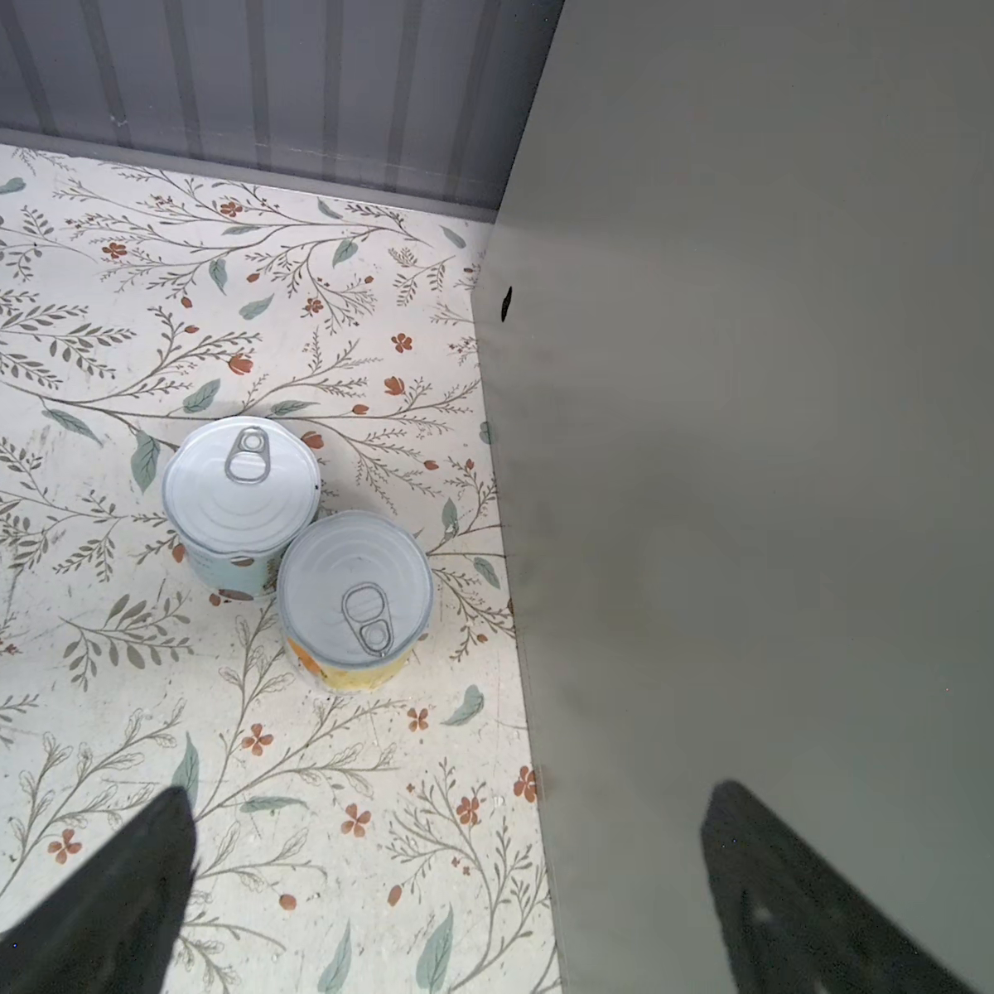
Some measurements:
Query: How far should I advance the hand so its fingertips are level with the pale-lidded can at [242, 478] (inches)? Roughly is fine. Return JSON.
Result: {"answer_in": 8}
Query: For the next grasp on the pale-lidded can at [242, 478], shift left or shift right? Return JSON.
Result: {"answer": "left"}
